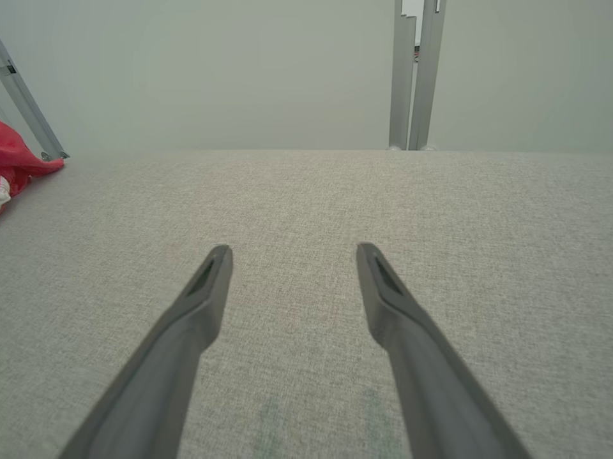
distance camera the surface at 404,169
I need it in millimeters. about 327 mm
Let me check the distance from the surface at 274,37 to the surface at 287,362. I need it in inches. about 23.5 in
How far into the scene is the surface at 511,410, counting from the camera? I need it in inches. about 5.6 in
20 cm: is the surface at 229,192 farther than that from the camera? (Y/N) Y
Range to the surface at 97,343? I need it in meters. about 0.189 m
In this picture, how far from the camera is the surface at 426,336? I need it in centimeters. about 7.5 cm
